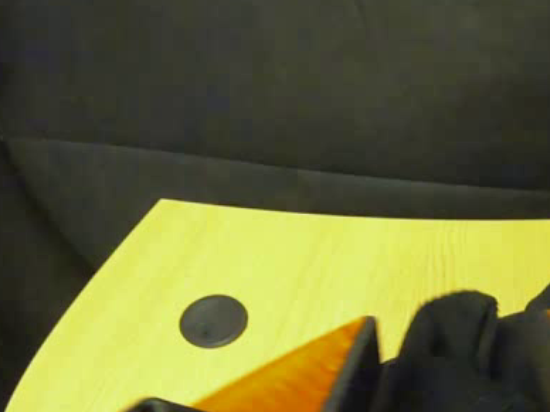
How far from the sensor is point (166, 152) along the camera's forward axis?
0.534m

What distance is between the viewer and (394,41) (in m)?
0.334

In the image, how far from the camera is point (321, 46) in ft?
1.213

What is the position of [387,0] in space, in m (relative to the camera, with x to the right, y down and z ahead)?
(0.082, -0.186, 0.315)

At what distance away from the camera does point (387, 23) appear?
32.7cm

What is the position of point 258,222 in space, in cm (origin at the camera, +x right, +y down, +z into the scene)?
(-1.4, 1.7, 38.5)

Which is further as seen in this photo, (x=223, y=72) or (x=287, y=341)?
(x=223, y=72)

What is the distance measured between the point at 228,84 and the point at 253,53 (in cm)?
4.8

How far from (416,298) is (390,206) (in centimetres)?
18.2

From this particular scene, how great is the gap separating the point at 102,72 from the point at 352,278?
1.323 feet

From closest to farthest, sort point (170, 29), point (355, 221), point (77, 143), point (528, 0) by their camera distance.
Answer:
point (528, 0), point (355, 221), point (170, 29), point (77, 143)

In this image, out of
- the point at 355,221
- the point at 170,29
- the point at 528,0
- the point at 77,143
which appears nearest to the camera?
the point at 528,0

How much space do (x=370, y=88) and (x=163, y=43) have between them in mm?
237

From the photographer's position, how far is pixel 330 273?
1.020ft

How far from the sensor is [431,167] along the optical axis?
0.394m

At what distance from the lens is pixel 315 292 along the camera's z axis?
29.8 centimetres

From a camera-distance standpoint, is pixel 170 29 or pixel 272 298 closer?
pixel 272 298

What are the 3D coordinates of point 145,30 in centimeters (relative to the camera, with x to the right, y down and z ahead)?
(-15.8, -20.0, 45.1)

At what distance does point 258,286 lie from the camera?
315 mm

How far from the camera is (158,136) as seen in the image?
524 millimetres

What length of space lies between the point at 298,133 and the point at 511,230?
22.7cm

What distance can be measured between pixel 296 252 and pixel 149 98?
0.285 meters

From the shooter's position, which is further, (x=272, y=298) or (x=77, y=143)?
(x=77, y=143)
